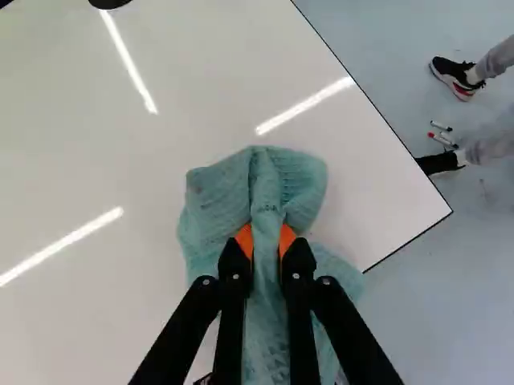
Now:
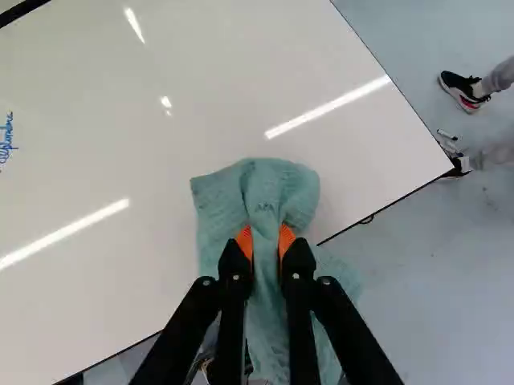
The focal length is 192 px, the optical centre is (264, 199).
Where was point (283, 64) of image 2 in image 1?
[240, 93]
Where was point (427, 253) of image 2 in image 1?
[425, 251]
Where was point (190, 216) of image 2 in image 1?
[136, 296]
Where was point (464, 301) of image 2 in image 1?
[464, 298]
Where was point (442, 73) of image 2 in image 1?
[434, 59]
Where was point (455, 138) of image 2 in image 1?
[450, 129]
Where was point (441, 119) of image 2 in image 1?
[434, 110]
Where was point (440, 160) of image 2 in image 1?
[434, 203]
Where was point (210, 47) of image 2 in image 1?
[150, 77]
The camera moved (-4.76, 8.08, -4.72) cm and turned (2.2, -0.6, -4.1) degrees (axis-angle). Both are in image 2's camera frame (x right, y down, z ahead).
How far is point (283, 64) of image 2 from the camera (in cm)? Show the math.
Same point in image 1: (240, 93)
Lens distortion: small
Without the rotation = (240, 93) rotated by (-2.2, 0.6, 4.1) degrees = (250, 101)
Shift in y = 101 − 64 = 37 px
Pixels from centre = 101 − 199 = -98 px
Depth = (focal length × move down − pixels from centre × move ahead) / shift = (192 × 8.08 − (-98) × (-4.72)) / 37 = (1551.36 − 462.56) / 37 = 1088.8 / 37 = 29.4 cm
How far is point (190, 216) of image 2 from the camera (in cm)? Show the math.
Same point in image 1: (136, 296)
Lens distortion: small
Without the rotation = (136, 296) rotated by (-2.2, 0.6, 4.1) degrees = (130, 295)
Shift in y = 295 − 216 = 79 px
Pixels from centre = 295 − 199 = 96 px
Depth = (focal length × move down − pixels from centre × move ahead) / shift = (192 × 8.08 − 96 × (-4.72)) / 79 = (1551.36 − (-453.12)) / 79 = 2004.48 / 79 = 25.4 cm
